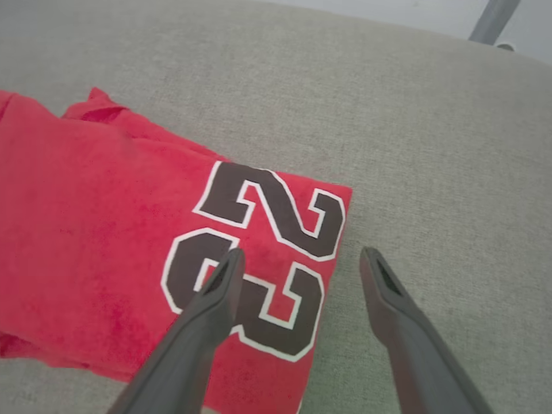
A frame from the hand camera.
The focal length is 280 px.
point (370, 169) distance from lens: 209 mm
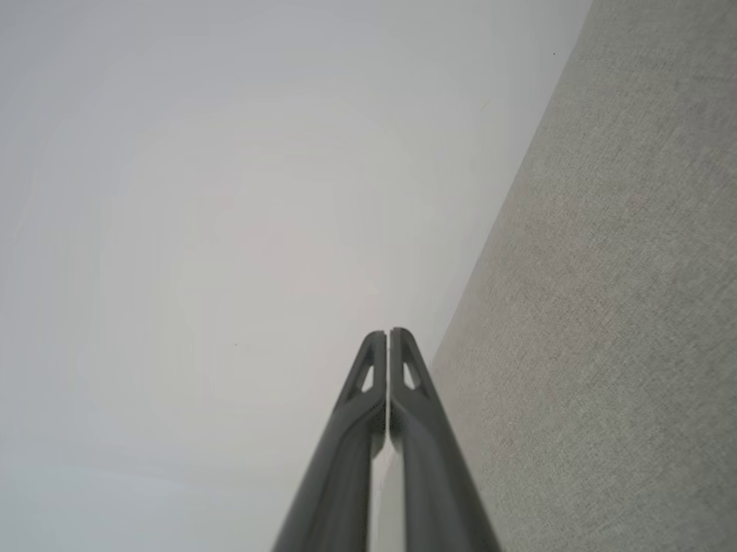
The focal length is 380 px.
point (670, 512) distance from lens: 146 mm
